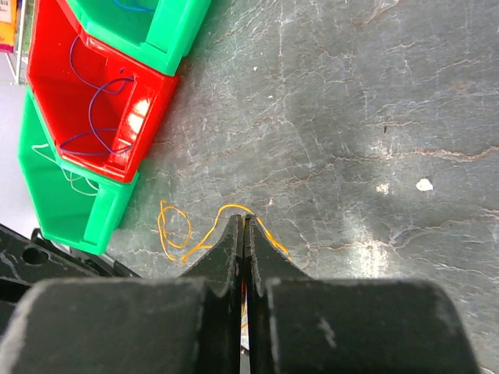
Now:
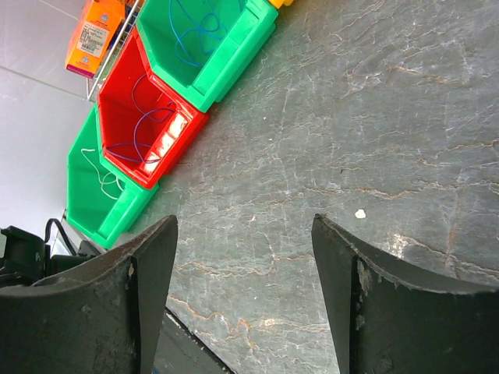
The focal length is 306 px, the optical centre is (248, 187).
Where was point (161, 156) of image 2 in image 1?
[132, 141]
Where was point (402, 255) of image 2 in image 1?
[498, 235]
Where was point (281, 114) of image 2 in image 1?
[279, 60]
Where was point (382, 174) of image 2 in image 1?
[450, 127]
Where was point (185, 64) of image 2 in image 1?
[129, 11]
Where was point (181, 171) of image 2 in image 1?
[161, 152]
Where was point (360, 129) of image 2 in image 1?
[404, 65]
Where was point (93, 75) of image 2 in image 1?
[12, 49]
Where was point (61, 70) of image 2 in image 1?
out of view
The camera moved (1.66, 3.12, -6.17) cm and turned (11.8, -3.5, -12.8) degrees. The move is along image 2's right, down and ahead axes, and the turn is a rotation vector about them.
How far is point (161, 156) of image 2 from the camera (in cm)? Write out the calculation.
Same point in image 1: (132, 141)
Lens distortion: small
Without the rotation = (132, 141) rotated by (-11.8, 3.5, 12.8) degrees = (160, 183)
Disparity in y = 183 - 156 = 27 px
Pixels from centre = 183 - 187 = -4 px
Depth = (focal length · move down - pixels from centre · move ahead) / disparity = (306 · 3.12 - (-4) · (-6.17)) / 27 = (954.72 - 24.68) / 27 = 930.04 / 27 = 34.4 cm
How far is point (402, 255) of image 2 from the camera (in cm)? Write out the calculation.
Same point in image 1: (498, 235)
Lens distortion: small
Without the rotation = (498, 235) rotated by (-11.8, 3.5, 12.8) degrees = (526, 373)
Disparity in x = 526 - 402 = 124 px
Pixels from centre = 526 - 248 = 278 px
Depth = (focal length · move right - pixels from centre · move ahead) / disparity = (306 · 1.66 - 278 · (-6.17)) / 124 = (507.96 - (-1715.26)) / 124 = 2223.22 / 124 = 17.9 cm
